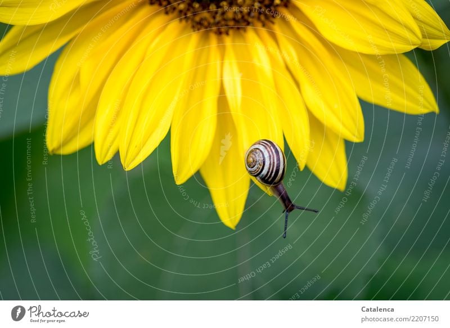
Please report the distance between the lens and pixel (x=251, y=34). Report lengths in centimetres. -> 25
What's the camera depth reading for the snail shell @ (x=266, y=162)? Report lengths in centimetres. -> 25
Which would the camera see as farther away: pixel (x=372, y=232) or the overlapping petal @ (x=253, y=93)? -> pixel (x=372, y=232)
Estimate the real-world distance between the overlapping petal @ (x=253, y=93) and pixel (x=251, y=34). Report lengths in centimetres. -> 2
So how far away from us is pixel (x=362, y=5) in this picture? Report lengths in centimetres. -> 24
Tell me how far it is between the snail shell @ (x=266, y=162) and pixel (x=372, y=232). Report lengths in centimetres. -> 6
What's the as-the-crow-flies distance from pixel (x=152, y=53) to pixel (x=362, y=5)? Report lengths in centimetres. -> 7
